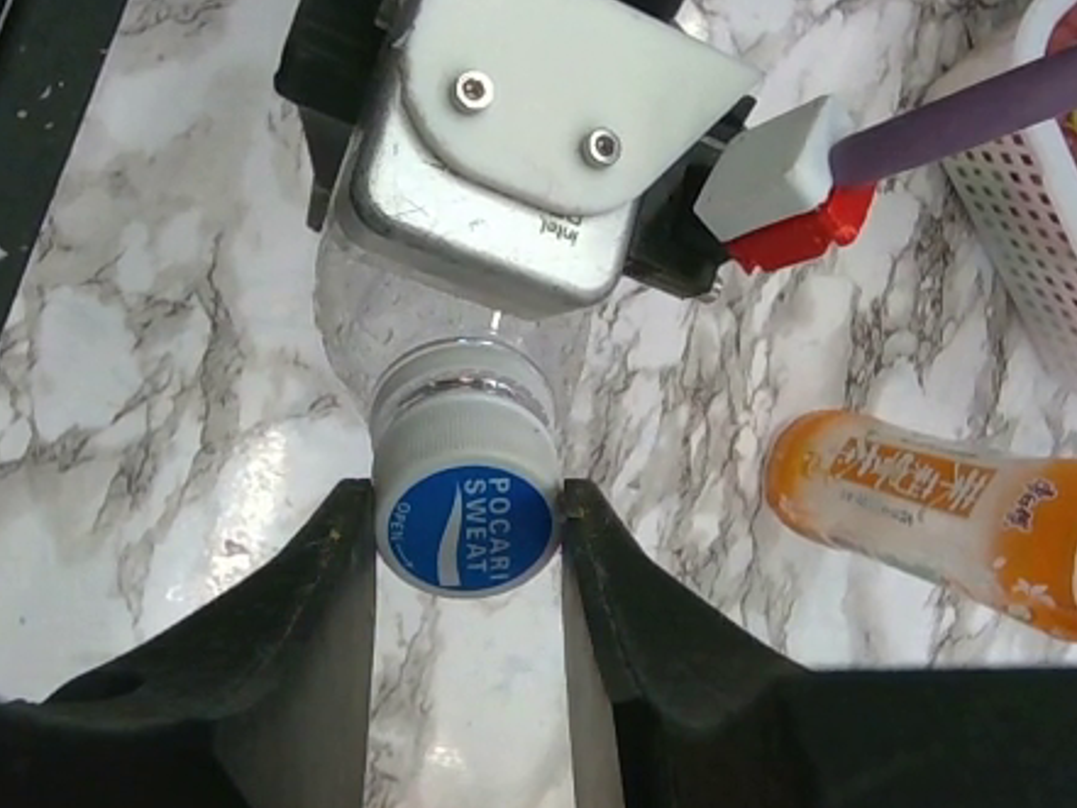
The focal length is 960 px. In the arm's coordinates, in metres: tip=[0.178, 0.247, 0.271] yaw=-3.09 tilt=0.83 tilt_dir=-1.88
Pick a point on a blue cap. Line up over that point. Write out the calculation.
Blue cap: at (467, 518)
Going straight down, the gripper lands at: (472, 502)
Offset right in the picture: about -0.003 m
Offset up in the picture: about -0.001 m
Picture right, in the arm's axes = (cos(yaw), sin(yaw)) = (cos(-3.09), sin(-3.09)) = (-0.999, -0.052)
Picture up, in the arm's axes = (-sin(yaw), cos(yaw)) = (0.052, -0.999)
Move = offset right * picture right + offset up * picture up = -0.003 * (-0.999, -0.052) + (-0.001) * (0.052, -0.999) = (0.003, 0.001) m
Goal = tip + move = (0.178, 0.247) + (0.003, 0.001) = (0.181, 0.248) m
Distance to move = sqrt(0.003^2 + 0.001^2) = 0.003 m
Lined up before moving (within 0.02 m)? 0.003 < 0.02, so yes
